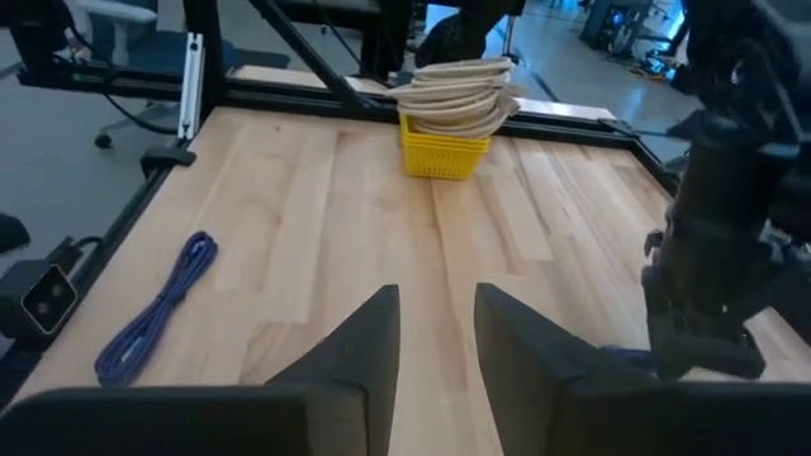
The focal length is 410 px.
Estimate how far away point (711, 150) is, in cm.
27.4
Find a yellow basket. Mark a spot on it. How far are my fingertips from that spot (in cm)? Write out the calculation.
Where the fingertips would meet: pixel (441, 301), depth ≈ 10.9 cm
Yellow basket: pixel (440, 157), depth ≈ 55.4 cm
Forward = object depth - fingertip depth = 55.4 - 10.9 = 44.5 cm
Right of the fingertips ≈ 4.1 cm
Down from the fingertips ≈ -11.7 cm
Distance = √(forward² + right² + down²) = √(44.5² + 4.1² + (-11.7)²) = 46.2 cm
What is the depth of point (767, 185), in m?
0.261
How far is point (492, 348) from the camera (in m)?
0.090
